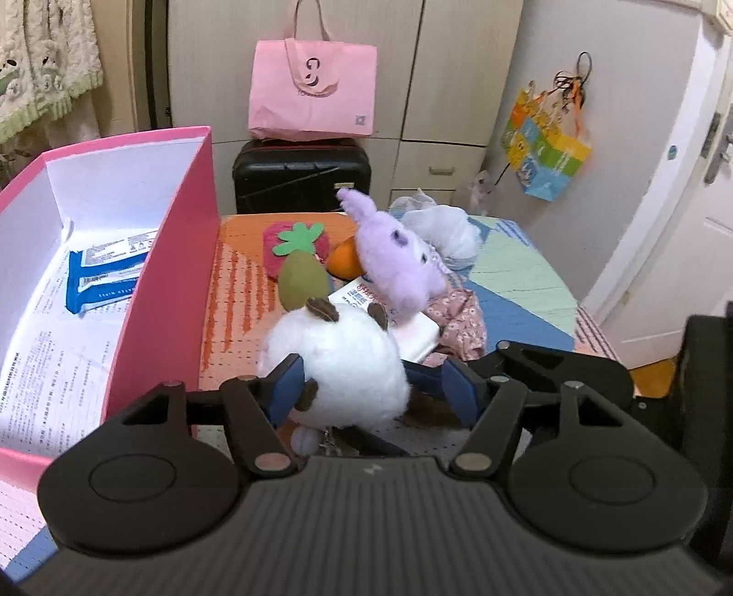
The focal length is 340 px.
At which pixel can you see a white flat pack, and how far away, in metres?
[412, 330], 0.224 metres

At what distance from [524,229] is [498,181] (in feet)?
0.765

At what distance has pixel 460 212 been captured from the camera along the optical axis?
1.015 feet

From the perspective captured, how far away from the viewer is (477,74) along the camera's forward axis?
0.923m

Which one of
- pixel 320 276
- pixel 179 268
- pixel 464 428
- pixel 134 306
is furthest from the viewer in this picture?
pixel 320 276

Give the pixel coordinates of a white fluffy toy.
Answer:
(445, 229)

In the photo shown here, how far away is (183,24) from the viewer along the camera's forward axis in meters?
0.601

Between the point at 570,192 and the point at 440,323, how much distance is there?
2.543 feet

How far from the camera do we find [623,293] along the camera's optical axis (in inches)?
29.54

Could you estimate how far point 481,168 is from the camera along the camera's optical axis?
3.930ft

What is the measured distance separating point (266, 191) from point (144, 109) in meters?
0.606

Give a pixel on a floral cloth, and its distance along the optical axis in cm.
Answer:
[463, 321], 22.9 cm

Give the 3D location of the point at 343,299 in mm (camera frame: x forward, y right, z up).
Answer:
(249, -19, -12)

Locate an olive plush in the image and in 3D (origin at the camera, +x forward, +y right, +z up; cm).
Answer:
[305, 280], at (24.8, -4.7, 0.2)

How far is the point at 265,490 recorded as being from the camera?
0.051 metres

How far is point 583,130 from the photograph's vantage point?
677 millimetres

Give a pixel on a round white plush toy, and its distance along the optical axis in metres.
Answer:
(339, 349), 0.152 metres

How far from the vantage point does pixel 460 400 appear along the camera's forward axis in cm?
11.3

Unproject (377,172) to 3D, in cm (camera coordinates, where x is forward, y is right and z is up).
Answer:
(110.1, 2.5, 36.7)

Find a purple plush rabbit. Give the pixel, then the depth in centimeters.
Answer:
(399, 262), 22.1 centimeters

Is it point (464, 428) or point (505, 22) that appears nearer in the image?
point (464, 428)

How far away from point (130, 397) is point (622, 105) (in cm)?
93.1
